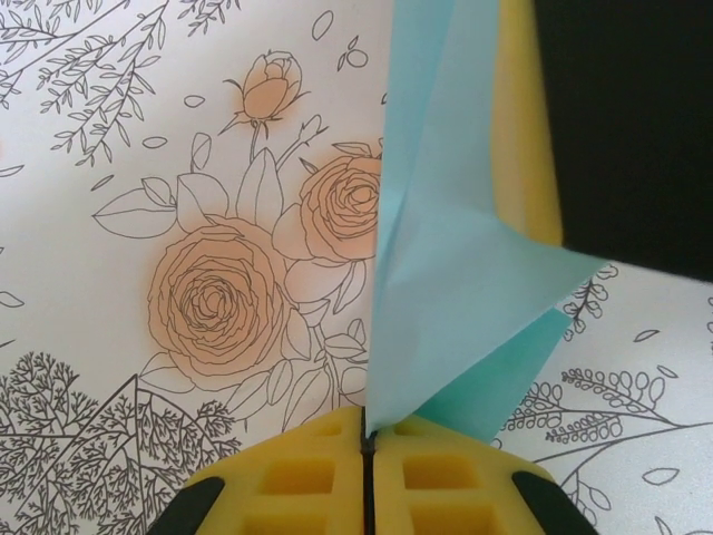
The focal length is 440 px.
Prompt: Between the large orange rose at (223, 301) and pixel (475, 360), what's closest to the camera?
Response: pixel (475, 360)

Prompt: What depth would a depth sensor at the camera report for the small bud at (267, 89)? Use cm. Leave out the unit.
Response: 11.3

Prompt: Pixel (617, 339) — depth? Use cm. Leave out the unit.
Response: 8.9

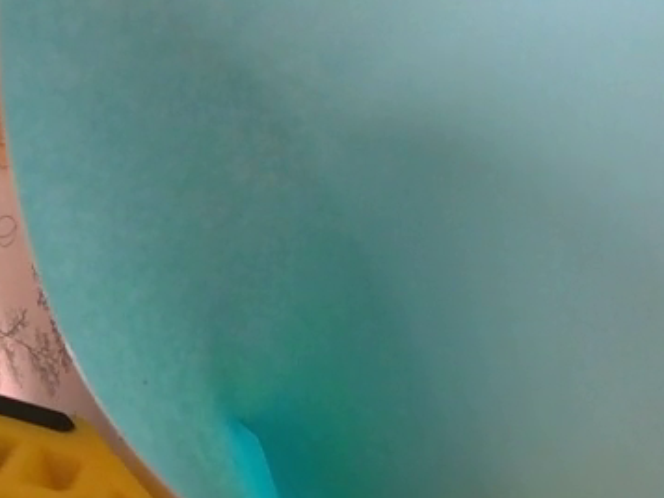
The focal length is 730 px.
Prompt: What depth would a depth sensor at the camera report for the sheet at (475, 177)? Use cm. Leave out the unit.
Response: 6.9

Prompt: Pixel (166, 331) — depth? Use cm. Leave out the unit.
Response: 8.6

